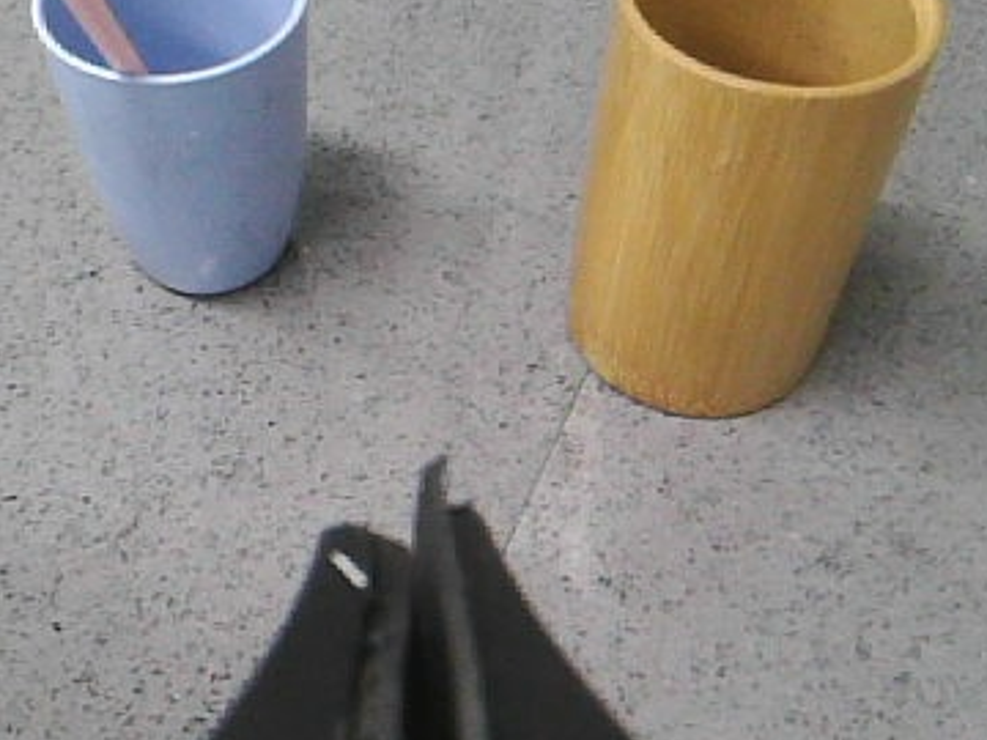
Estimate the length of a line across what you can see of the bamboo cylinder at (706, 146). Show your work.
Real span ≈ 7.8 cm
Edge pixels: (599, 104), (871, 212)
Span in the image = √((871 − 599)² + (212 − 104)²) = 293 px
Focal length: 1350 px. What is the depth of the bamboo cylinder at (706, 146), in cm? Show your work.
Distance = focal length × real span / span in the image = 1350 × 7.8 / 293 = 35.9 cm
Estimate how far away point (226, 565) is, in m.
0.38
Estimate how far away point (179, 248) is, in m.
0.42
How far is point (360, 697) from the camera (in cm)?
8.5
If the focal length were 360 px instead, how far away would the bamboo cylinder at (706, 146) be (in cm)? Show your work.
Distance = focal length × real span / span in the image = 360 × 7.8 / 293 = 9.6 cm
